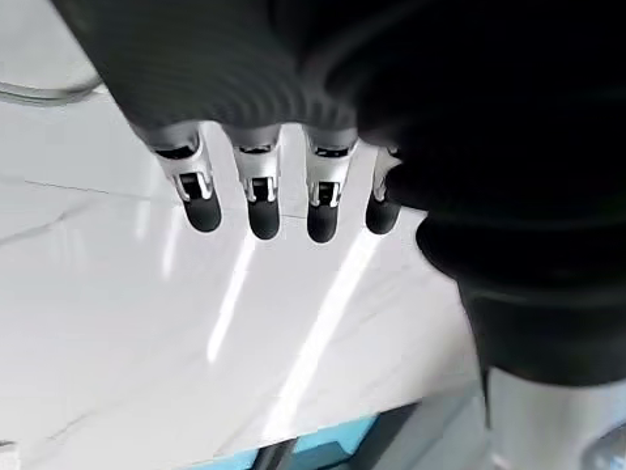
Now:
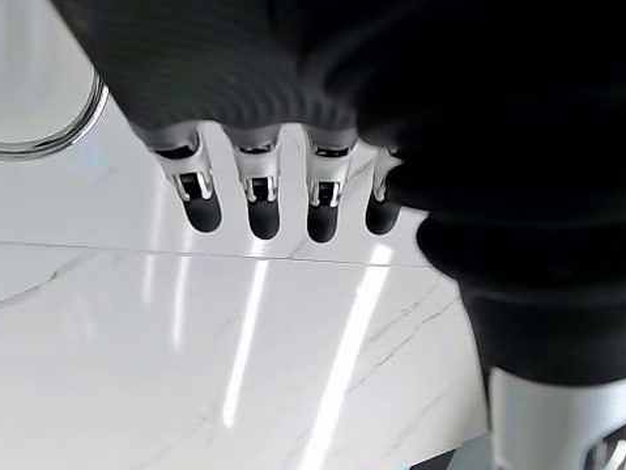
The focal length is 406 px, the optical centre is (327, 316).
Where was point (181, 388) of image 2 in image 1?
[170, 329]
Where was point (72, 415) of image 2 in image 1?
[66, 347]
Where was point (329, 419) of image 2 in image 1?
[307, 367]
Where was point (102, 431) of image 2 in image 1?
[94, 363]
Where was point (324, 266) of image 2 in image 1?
hidden
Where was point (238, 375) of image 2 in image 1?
[225, 321]
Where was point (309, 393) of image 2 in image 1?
[290, 342]
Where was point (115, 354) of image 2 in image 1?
[109, 294]
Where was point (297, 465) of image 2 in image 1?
[273, 405]
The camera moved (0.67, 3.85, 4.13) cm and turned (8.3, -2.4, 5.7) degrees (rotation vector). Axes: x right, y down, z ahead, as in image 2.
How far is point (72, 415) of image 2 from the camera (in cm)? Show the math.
In image 1: (66, 347)
Lens distortion: small
With the camera's turn undone = (66, 347) rotated by (-8.3, 2.4, -5.7) degrees = (90, 431)
Disparity in x = 90 - 72 = 18 px
Pixels from centre = 90 - 327 = -237 px
Depth = (focal length * move right - pixels from centre * move ahead) / disparity = (406 * 0.67 - (-237) * 4.13) / 18 = (272.02 - (-978.81)) / 18 = 1250.83 / 18 = 69.5 cm
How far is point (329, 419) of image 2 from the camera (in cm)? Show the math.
In image 1: (307, 367)
Lens distortion: small
With the camera's turn undone = (307, 367) rotated by (-8.3, 2.4, -5.7) degrees = (332, 429)
Disparity in y = 429 - 419 = 10 px
Pixels from centre = 429 - 316 = 113 px
Depth = (focal length * move down - pixels from centre * move ahead) / disparity = (406 * 3.85 - 113 * 4.13) / 10 = (1563.1 - 466.69) / 10 = 1096.41 / 10 = 109.6 cm
